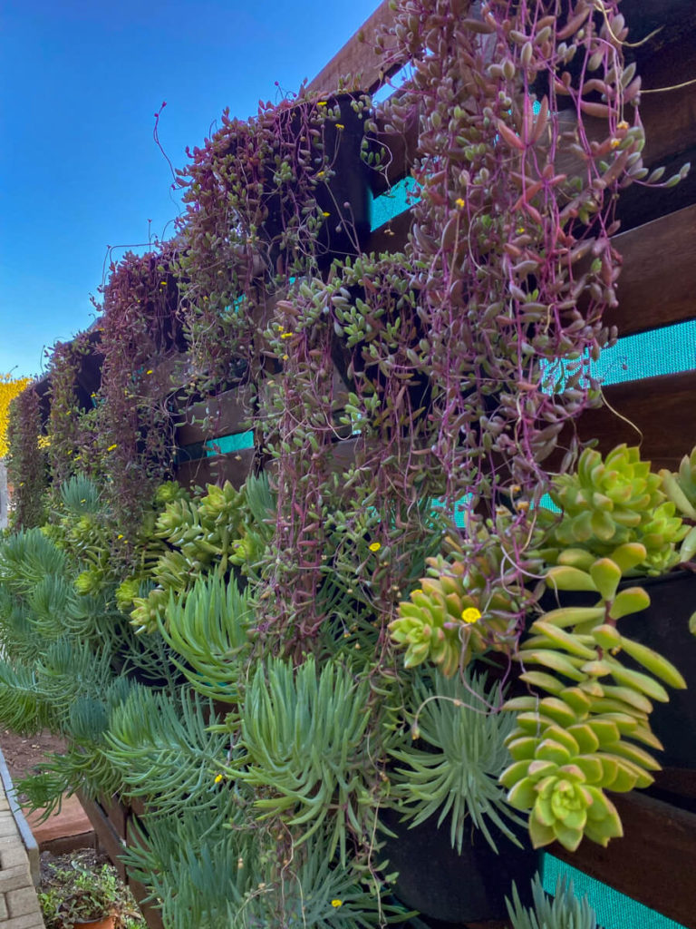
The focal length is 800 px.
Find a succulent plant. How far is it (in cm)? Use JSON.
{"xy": [584, 704], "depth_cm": 59.0}
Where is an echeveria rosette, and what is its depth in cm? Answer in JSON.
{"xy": [459, 608], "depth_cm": 65.2}
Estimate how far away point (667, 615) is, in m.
0.639
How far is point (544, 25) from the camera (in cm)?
67.3
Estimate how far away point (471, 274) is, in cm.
73.7
